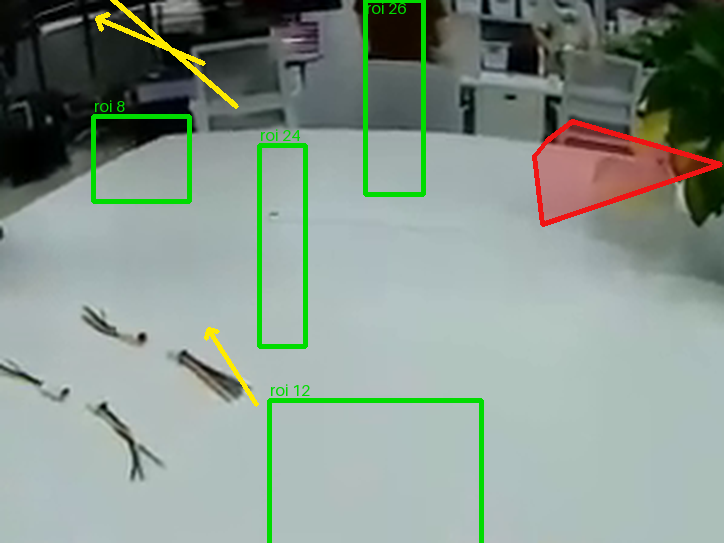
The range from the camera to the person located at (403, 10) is two hundred thirty-two centimetres.
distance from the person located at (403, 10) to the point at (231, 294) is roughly two hundred thirty centimetres
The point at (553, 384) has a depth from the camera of thirty-five centimetres.
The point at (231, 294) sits forty-six centimetres from the camera.
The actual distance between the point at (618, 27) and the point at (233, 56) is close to four hundred thirty-three centimetres.
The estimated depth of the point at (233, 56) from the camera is two hundred thirty-two centimetres.
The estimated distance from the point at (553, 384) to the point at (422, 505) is fifteen centimetres.
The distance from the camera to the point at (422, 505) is twenty-five centimetres.
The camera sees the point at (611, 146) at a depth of two hundred sixty-eight centimetres.
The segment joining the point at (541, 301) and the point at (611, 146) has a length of two hundred sixty-nine centimetres.
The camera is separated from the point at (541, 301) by forty-five centimetres.
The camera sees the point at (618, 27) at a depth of four hundred fifty centimetres.
